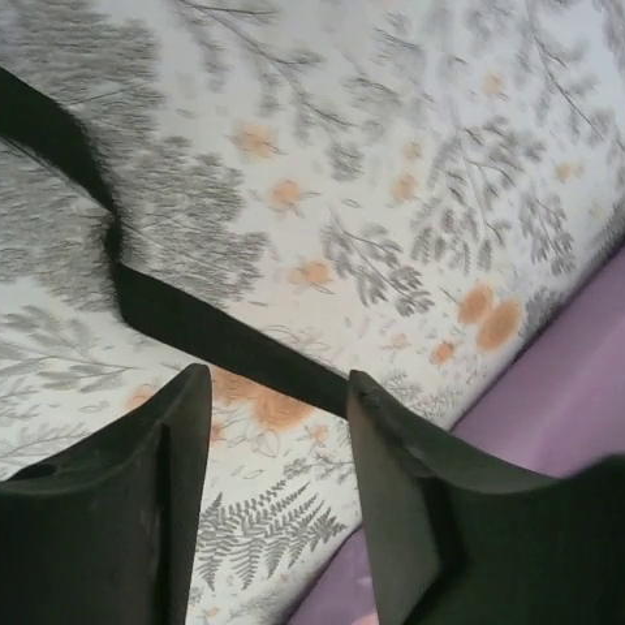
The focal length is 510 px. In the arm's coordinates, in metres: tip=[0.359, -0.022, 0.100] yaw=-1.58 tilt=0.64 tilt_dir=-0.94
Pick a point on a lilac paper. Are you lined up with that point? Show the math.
Lilac paper: at (600, 387)
Where the gripper would land if it went straight down: (171, 268)
Error right in the picture ~ 0.290 m
Error up in the picture ~ -0.138 m
Picture right, in the arm's axes = (cos(yaw), sin(yaw)) = (cos(-1.58), sin(-1.58)) = (-0.009, -1.000)
Picture up, in the arm's axes = (-sin(yaw), cos(yaw)) = (1.000, -0.009)
Move = error right * picture right + error up * picture up = 0.290 * (-0.009, -1.000) + (-0.138) * (1.000, -0.009) = (-0.141, -0.289) m
Target = tip + move = (0.359, -0.022) + (-0.141, -0.289) = (0.218, -0.311) m
Length of the move = sqrt((-0.141)**2 + (-0.289)**2) = 0.322 m
Lined up (within 0.02 m)? 0.322 >= 0.02, so no
